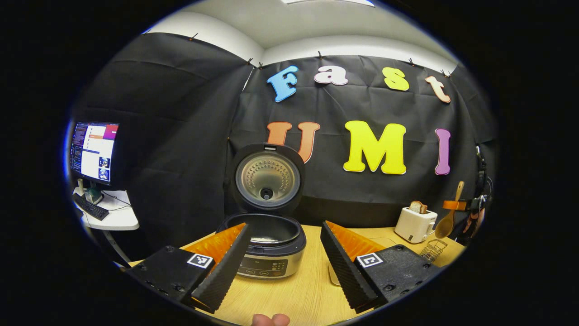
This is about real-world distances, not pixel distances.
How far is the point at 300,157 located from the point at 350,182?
400 mm

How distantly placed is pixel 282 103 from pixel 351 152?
570mm

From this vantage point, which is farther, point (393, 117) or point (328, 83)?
point (328, 83)

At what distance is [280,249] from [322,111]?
2.554 feet

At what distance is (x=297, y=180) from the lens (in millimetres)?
416

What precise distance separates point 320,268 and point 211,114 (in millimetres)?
1046

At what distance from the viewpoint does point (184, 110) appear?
622 mm

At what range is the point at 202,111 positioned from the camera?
28.41 inches

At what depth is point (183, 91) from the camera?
56.9 centimetres

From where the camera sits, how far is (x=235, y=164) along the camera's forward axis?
1.312 feet

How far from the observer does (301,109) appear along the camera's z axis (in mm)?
812

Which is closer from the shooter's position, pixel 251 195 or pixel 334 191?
pixel 251 195

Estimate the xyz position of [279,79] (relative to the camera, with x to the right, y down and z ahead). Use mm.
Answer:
(-72, -721, 892)

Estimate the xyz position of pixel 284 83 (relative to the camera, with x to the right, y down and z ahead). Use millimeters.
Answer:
(-33, -653, 872)

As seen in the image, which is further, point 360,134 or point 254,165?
point 360,134

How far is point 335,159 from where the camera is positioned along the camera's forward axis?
0.695 meters

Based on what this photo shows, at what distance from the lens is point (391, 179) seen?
0.570 m
